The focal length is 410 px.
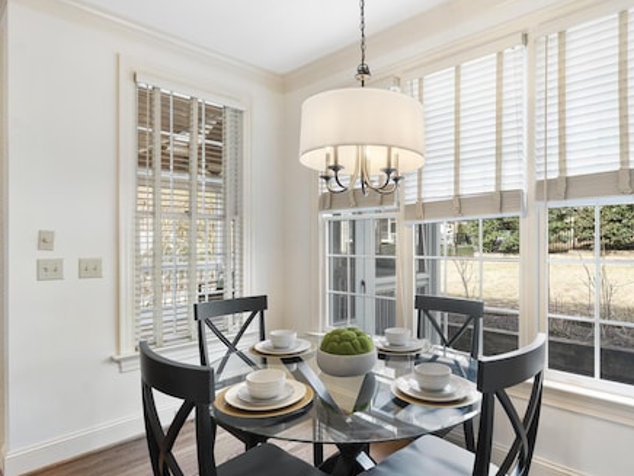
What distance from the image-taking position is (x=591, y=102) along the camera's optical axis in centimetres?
190

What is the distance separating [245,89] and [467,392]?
293cm

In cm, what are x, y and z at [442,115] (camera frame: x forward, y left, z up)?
(256, -81, 78)

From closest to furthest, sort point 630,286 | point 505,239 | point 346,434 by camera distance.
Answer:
point 346,434 < point 630,286 < point 505,239

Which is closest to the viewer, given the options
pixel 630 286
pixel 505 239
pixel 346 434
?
pixel 346 434

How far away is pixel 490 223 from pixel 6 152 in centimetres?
276

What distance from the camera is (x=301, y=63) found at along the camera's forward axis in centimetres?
341

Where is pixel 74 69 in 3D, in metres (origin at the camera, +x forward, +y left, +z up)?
(2.71, 1.44, 1.02)

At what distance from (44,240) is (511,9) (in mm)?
2958

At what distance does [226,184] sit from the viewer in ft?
11.2

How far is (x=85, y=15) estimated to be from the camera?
2722 mm

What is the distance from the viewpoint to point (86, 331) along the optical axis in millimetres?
2738

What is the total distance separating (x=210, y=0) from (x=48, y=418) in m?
2.63

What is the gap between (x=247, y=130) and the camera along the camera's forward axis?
3.48m

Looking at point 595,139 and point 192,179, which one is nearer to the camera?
point 595,139

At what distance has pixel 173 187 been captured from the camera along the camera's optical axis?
3134 mm

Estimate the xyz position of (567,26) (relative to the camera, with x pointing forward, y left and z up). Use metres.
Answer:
(1.97, -1.28, 1.08)

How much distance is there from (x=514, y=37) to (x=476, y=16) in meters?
0.30

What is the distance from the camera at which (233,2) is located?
2.60m

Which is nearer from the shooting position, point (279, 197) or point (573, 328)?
point (573, 328)

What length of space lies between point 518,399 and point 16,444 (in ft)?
9.10

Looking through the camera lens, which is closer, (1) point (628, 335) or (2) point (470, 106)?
(1) point (628, 335)

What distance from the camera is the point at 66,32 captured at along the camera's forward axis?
2.67 metres
